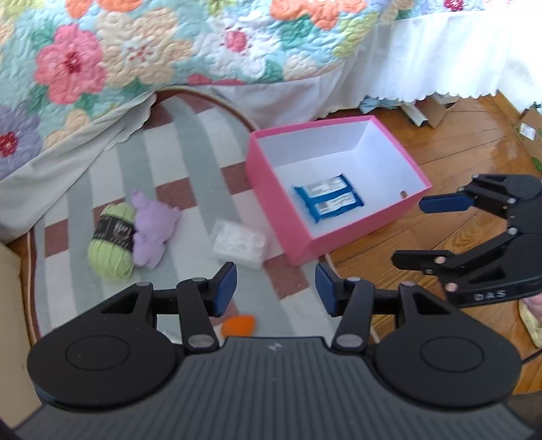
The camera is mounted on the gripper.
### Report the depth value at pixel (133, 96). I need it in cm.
38 centimeters

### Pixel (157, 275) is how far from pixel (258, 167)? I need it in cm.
24 centimeters

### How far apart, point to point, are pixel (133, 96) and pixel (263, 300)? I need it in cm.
42 centimeters

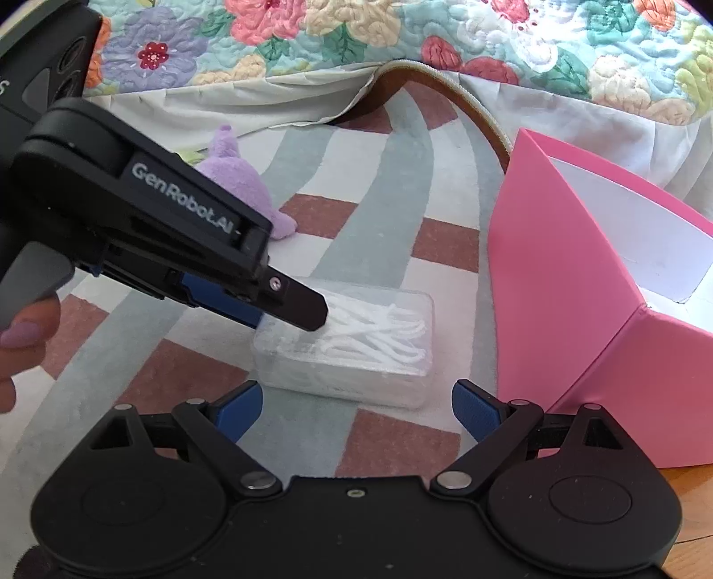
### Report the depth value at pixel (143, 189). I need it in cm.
6 centimeters

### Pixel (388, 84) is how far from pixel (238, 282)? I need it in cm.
36 centimeters

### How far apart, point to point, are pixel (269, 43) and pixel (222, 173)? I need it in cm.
27 centimeters

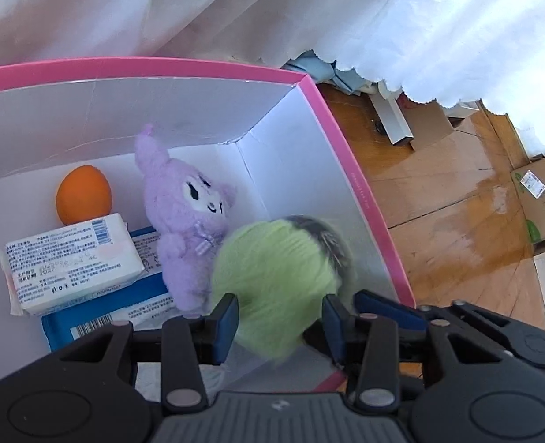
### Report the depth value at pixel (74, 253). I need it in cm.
16 centimeters

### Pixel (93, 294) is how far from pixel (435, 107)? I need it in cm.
57 centimeters

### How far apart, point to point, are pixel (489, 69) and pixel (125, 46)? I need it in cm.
30 centimeters

